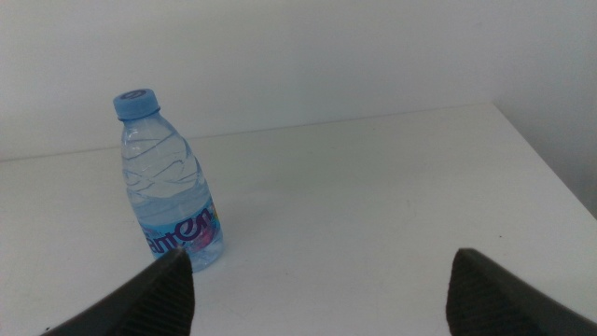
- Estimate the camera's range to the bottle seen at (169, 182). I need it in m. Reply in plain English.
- Maybe 0.340m.
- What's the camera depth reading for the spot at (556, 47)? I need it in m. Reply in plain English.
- The depth is 0.564m.
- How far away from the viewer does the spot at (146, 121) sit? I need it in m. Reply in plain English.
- The depth is 0.326m.
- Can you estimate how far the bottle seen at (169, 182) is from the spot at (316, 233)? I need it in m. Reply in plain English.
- Somewhere around 0.149m.
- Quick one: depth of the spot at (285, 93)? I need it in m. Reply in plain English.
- Estimated at 0.619m.
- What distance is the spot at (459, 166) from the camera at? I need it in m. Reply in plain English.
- Roughly 0.478m from the viewpoint.
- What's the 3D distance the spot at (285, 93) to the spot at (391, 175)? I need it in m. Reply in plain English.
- Straight line: 0.218m.
